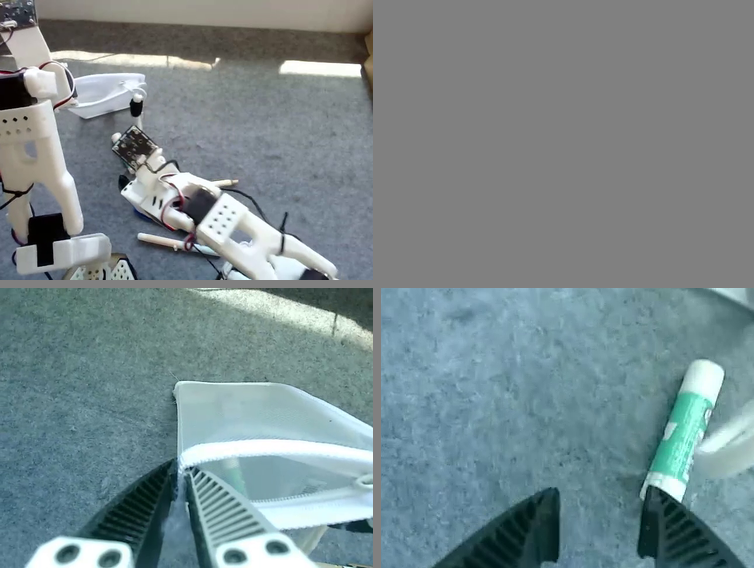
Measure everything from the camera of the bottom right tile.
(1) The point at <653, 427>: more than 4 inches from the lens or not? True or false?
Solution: True.
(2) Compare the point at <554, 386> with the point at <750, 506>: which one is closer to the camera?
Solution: The point at <750, 506>.
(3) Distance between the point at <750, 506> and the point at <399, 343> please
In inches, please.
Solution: 8.5 inches.
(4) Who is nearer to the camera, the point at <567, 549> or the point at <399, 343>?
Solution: The point at <567, 549>.
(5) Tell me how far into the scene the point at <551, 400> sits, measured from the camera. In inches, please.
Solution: 9.8 inches.
